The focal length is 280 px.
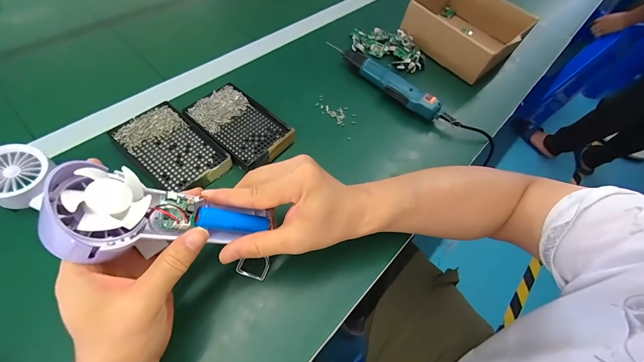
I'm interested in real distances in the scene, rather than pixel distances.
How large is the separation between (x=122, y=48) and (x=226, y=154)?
30.9cm

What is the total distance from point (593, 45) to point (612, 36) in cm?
6.4

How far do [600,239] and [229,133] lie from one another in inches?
16.77

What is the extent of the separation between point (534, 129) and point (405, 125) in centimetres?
164.0

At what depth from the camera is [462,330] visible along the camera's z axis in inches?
17.57

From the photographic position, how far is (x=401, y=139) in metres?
0.454

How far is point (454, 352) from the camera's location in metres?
0.403

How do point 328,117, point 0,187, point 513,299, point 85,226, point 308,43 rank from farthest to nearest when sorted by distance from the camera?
point 513,299
point 308,43
point 328,117
point 0,187
point 85,226

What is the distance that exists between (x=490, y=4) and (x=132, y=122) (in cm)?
73.3

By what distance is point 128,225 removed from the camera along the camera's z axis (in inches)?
7.77

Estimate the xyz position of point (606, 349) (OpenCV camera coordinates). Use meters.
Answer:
(0.223, 0.132, 0.221)

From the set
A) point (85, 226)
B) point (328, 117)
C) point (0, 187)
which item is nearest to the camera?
point (85, 226)

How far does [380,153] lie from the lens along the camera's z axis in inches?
17.12

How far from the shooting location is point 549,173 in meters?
1.559

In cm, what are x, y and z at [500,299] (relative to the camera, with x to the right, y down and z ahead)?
(71.6, 47.6, 113.6)

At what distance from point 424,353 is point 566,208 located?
268 millimetres

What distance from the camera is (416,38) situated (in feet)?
1.882

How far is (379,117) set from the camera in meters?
0.473

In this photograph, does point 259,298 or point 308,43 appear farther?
point 308,43

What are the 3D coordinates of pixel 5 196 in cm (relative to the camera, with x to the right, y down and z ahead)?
(-32.0, 1.6, 28.5)

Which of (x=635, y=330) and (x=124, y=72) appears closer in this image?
(x=635, y=330)

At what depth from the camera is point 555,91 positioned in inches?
56.48

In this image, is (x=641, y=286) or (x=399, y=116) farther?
(x=399, y=116)
